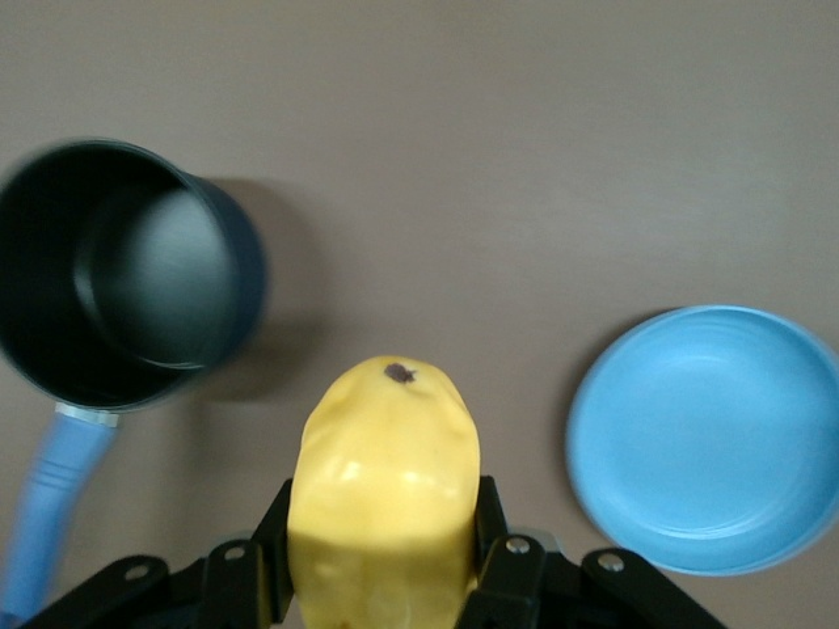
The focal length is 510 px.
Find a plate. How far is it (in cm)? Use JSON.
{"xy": [703, 442], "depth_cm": 37.0}
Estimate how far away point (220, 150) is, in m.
0.381
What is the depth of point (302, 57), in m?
0.370
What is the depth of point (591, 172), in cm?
36.5
